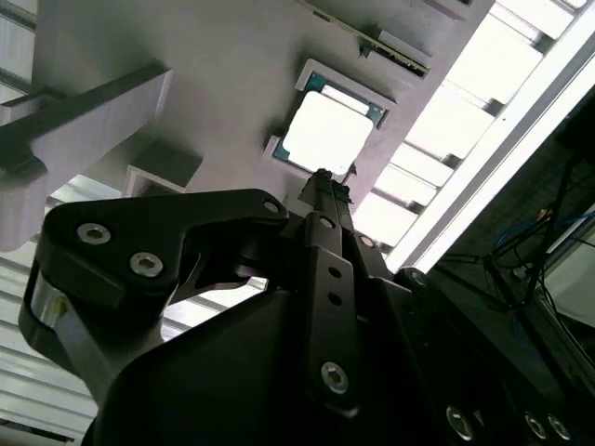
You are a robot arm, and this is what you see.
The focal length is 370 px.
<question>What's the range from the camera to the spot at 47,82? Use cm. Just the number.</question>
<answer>22.1</answer>
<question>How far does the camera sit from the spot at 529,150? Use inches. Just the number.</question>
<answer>9.2</answer>
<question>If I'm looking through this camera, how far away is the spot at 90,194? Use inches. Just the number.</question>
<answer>10.5</answer>
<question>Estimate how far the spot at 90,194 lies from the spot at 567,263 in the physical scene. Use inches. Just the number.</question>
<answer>52.0</answer>
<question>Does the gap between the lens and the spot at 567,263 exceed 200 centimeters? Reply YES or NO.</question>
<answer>NO</answer>
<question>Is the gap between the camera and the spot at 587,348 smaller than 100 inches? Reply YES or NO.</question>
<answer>YES</answer>
